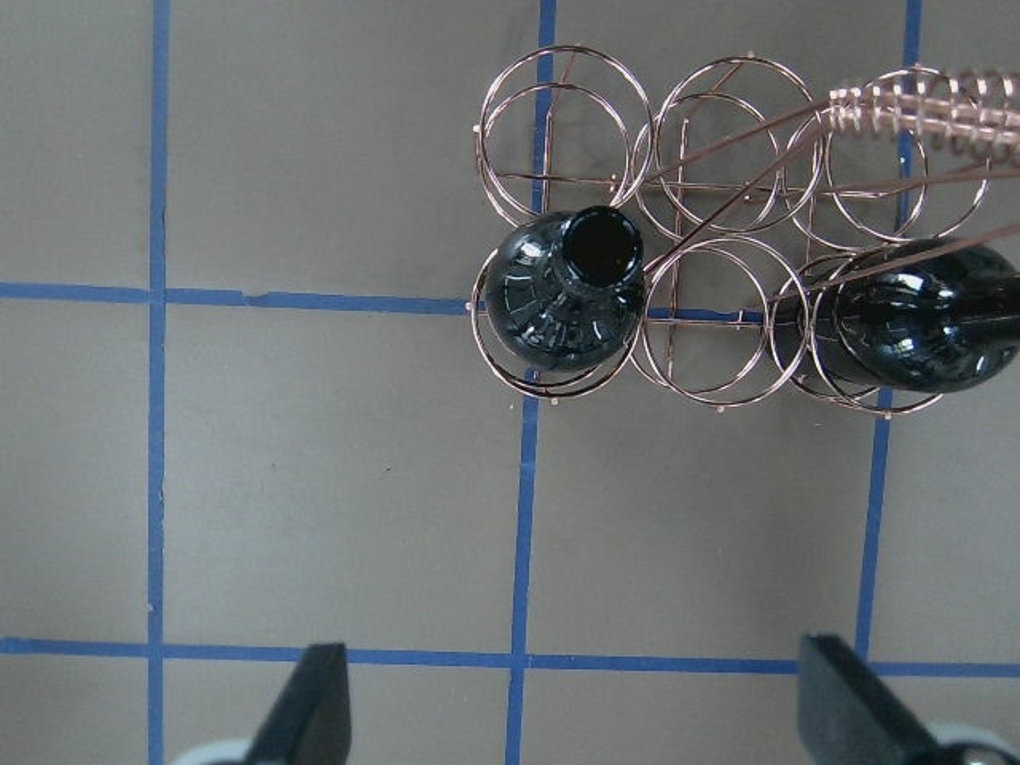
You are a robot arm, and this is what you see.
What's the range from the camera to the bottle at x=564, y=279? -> roughly 23.5 cm
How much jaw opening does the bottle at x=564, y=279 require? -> roughly 7.0 cm
